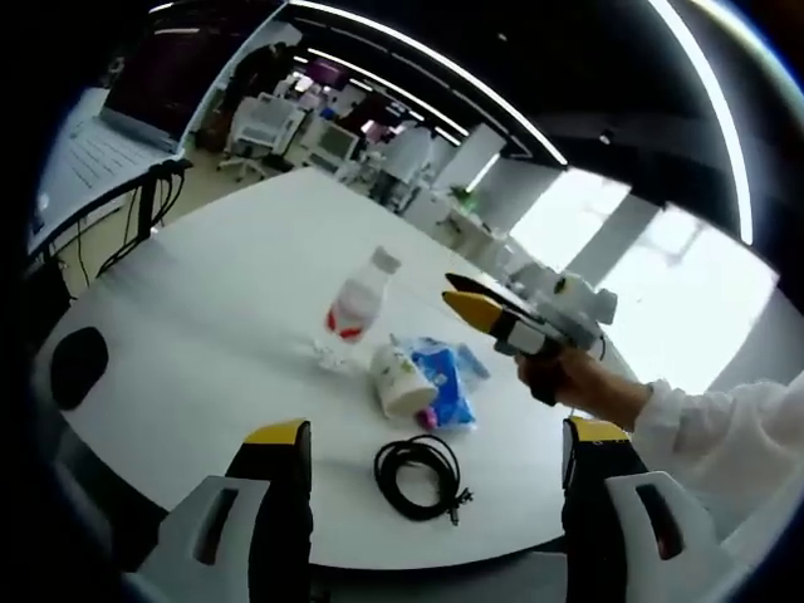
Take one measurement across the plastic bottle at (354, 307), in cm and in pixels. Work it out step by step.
Physical span ≈ 5.0 cm
Opposite edges: (335, 297), (375, 319)
Span in the image = √((375 - 335)² + (319 - 297)²) = 46 px
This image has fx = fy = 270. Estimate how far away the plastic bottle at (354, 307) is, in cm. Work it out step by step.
Distance = focal length · physical span / span in the image = 270 · 5.0 / 46 = 29.3 cm
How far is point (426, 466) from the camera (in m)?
0.300
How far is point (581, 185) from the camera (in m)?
3.446
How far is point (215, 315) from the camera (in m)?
0.256
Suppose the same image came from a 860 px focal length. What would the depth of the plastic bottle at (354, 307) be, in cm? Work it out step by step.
Distance = focal length · physical span / span in the image = 860 · 5.0 / 46 = 93.5 cm
